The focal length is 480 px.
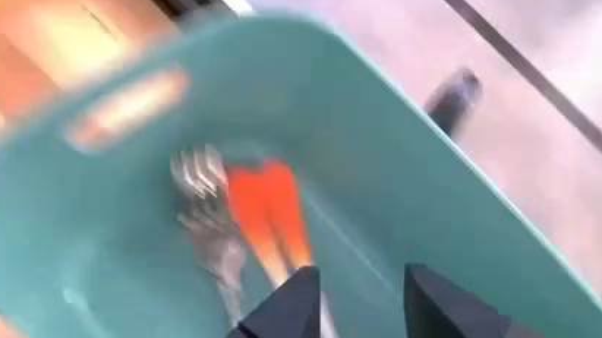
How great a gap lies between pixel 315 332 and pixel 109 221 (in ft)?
0.482

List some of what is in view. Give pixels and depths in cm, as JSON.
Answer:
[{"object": "green bin", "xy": [456, 218], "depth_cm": 18.6}]

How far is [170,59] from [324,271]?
113mm

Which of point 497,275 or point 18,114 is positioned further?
point 18,114

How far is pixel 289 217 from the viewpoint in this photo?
0.717 ft

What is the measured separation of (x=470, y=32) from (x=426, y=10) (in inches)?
6.82

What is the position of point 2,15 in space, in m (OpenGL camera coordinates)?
(-0.144, 0.074, -0.238)

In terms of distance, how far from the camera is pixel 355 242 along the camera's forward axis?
0.225 meters

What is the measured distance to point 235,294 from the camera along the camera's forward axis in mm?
204

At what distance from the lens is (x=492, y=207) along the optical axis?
17.2 cm

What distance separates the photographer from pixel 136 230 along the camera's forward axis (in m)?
0.205

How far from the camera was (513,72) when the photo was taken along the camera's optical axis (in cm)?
162.8

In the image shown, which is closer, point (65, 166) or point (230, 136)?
point (65, 166)

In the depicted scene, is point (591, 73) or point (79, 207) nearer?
point (79, 207)

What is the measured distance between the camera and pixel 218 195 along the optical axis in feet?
0.694

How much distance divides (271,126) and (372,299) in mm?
94

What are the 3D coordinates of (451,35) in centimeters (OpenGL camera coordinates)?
(51.3, 45.0, -161.9)

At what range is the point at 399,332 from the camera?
0.213 metres
